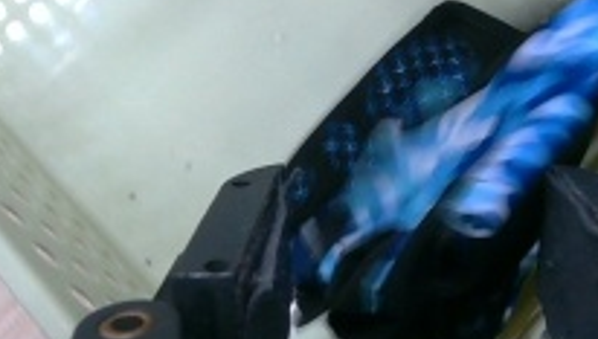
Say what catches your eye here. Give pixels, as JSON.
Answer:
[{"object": "glove", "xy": [460, 181]}]

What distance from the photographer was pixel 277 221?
9.8 centimetres

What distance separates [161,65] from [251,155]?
57 millimetres

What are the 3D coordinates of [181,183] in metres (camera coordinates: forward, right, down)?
(0.233, -0.042, 0.005)

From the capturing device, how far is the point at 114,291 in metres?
0.180

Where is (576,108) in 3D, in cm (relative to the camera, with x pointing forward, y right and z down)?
(13.4, 6.1, -1.4)

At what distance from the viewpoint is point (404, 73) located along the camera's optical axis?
0.712ft

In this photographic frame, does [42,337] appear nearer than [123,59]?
Yes

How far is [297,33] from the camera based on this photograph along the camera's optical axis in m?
0.250

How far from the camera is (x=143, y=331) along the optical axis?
71mm

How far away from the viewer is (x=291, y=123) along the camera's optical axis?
0.768ft

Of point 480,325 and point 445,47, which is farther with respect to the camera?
point 445,47

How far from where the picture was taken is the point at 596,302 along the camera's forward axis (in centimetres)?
7.9

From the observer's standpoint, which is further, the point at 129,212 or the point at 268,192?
the point at 129,212

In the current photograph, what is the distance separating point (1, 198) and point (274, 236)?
0.103 metres

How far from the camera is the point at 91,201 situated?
23.8 cm

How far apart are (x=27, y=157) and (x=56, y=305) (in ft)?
0.385

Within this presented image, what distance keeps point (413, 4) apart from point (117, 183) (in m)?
0.131
